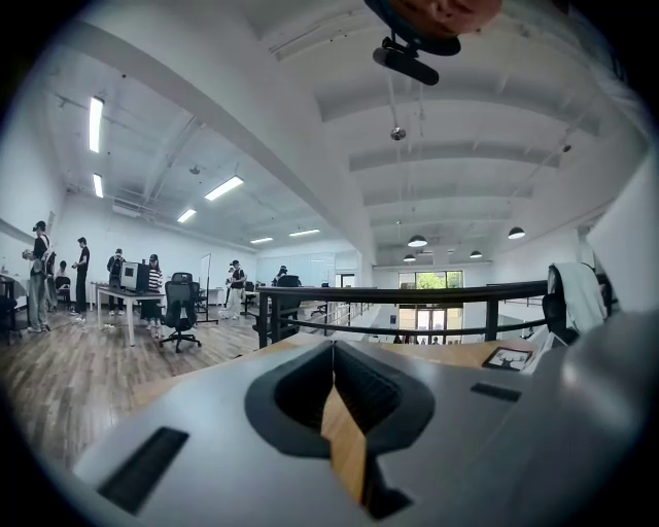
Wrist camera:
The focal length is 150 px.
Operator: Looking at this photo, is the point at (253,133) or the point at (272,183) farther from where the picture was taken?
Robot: the point at (272,183)
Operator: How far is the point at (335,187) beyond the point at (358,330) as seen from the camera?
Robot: 162 cm
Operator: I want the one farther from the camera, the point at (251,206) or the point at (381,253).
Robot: the point at (381,253)
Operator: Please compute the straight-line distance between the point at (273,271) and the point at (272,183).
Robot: 322 cm
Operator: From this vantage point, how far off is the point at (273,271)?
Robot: 574 cm
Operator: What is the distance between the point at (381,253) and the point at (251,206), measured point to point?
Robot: 504 cm
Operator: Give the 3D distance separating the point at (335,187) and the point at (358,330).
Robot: 237 cm
